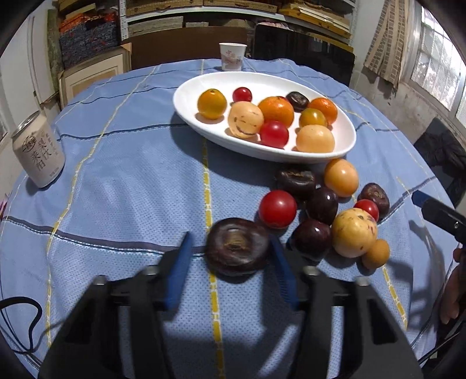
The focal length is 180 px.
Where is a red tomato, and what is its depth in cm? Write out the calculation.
Pixel: (277, 208)
Endpoints: (272, 228), (283, 190)
Size in pixels = √((283 - 272)² + (228 - 190)²) = 40 px
Actual size ≈ 2.9 cm
Depth = focal length · actual size / size in pixels = 180 · 2.9 / 40 = 13.1 cm
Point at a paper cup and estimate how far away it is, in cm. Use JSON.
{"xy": [232, 57], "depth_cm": 36.8}
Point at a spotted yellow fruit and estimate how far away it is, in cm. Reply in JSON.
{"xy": [354, 237], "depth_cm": 9.9}
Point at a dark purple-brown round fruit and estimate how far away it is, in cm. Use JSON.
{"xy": [237, 246], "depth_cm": 10.4}
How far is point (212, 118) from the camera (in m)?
0.204
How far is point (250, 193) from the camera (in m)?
0.157
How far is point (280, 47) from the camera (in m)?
0.936
